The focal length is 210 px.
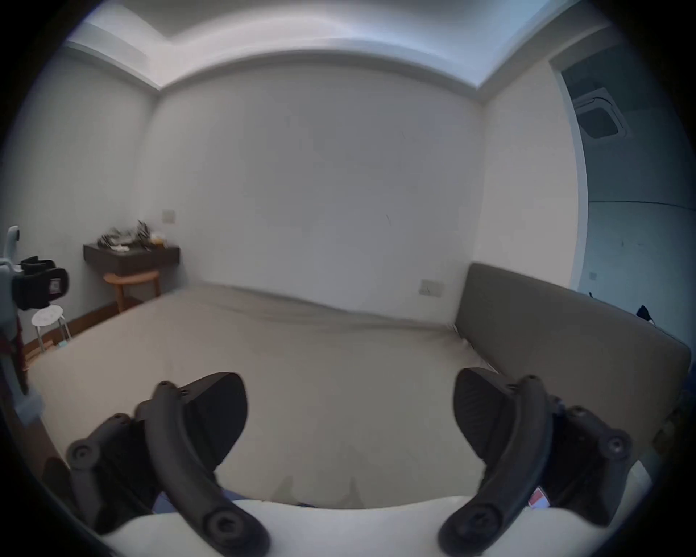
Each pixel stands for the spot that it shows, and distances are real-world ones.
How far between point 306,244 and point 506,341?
4.311 ft

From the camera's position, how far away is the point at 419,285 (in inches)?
54.35

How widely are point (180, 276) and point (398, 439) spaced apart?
1.906 metres

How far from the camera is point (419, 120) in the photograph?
3.732 ft

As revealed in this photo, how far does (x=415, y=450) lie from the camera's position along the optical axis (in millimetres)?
418

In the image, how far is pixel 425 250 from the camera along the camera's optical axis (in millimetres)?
1331

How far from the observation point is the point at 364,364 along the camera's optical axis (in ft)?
2.690

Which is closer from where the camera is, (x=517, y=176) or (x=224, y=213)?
(x=517, y=176)

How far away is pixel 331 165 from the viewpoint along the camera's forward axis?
122.6cm

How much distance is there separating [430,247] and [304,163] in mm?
1026

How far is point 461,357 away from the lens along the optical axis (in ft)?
3.182

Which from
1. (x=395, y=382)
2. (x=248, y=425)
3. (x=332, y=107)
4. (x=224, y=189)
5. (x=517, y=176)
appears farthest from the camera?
(x=224, y=189)

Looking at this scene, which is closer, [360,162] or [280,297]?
[360,162]

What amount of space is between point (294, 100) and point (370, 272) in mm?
1397

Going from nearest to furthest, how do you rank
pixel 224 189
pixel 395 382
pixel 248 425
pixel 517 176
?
pixel 248 425, pixel 395 382, pixel 517 176, pixel 224 189

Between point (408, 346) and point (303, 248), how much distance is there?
2.924 feet

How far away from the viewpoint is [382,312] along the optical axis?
1421mm

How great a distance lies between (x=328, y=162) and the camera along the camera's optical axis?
122.2cm

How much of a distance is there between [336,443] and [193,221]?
1727 millimetres

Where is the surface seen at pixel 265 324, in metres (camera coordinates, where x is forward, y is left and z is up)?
(1.005, 0.425, -0.234)

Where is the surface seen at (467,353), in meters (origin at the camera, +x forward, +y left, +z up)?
(1.014, -0.692, -0.431)

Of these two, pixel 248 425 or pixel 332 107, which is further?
pixel 332 107

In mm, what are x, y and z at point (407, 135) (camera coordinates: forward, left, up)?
(1168, -416, 998)
